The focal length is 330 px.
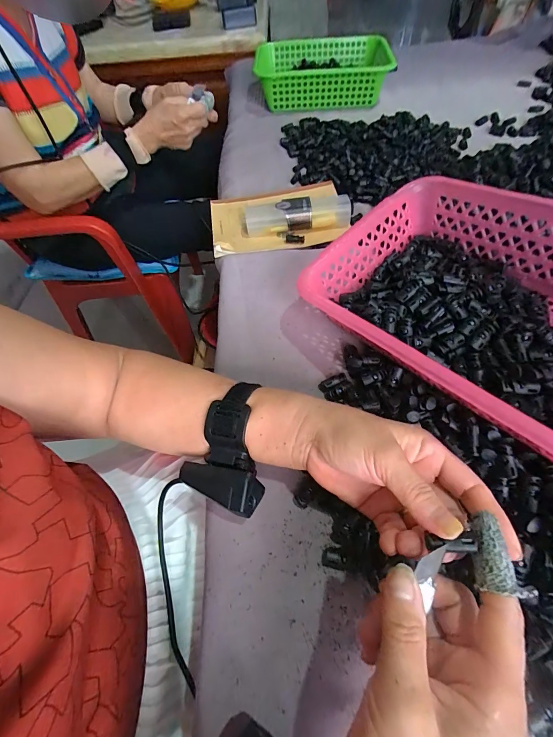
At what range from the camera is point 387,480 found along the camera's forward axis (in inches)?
8.30

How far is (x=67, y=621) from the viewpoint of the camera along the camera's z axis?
0.586 feet

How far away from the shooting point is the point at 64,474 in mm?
216

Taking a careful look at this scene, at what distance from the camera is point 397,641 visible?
6.45 inches

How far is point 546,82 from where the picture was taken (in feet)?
2.443

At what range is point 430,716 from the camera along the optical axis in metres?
0.147

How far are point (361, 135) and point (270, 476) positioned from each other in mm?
638

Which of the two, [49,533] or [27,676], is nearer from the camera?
[27,676]

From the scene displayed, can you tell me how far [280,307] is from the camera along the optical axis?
1.366ft

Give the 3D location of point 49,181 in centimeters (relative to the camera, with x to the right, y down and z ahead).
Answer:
(-38.8, -31.8, 56.3)

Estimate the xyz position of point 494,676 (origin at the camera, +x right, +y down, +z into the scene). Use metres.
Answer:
(0.103, 0.145, 0.156)

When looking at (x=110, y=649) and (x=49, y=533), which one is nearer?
(x=49, y=533)

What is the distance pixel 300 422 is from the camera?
0.251 m

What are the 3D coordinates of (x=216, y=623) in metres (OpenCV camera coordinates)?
(-0.045, 0.194, 0.251)

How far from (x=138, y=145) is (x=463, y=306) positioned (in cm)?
64.7

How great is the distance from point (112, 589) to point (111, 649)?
0.036 m

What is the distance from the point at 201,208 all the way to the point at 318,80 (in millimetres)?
354

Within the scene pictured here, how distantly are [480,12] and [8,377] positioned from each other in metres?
1.438

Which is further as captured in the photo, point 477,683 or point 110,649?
point 110,649

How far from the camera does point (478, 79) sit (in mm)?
750

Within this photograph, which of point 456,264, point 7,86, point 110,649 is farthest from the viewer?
point 7,86

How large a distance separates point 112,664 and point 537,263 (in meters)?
0.499

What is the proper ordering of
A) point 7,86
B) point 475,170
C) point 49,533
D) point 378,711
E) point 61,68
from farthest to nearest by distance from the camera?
point 61,68
point 7,86
point 475,170
point 49,533
point 378,711
